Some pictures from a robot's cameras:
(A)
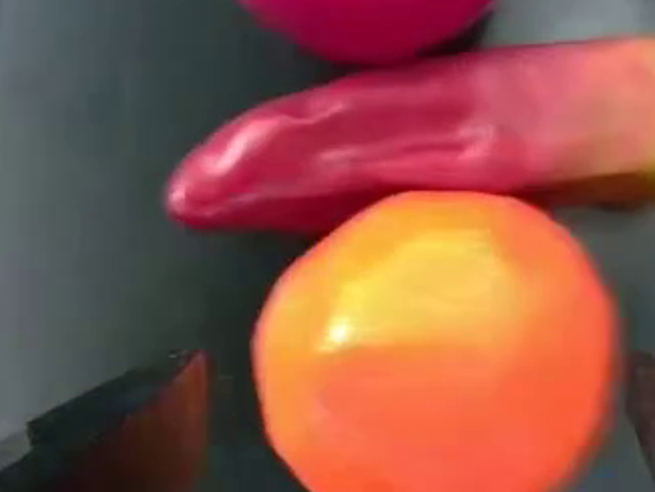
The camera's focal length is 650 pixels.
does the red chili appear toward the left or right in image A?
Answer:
Right.
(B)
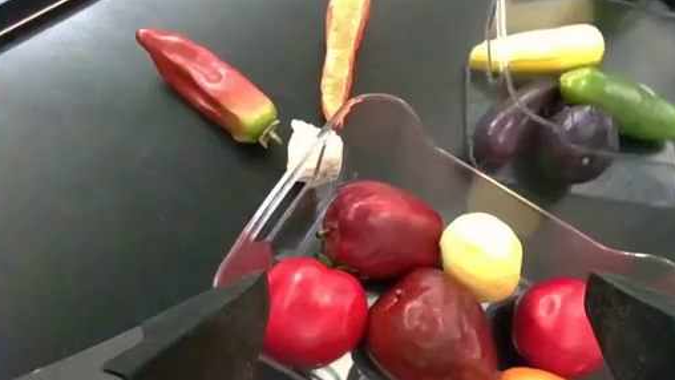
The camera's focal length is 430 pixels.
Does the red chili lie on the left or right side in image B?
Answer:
Left.
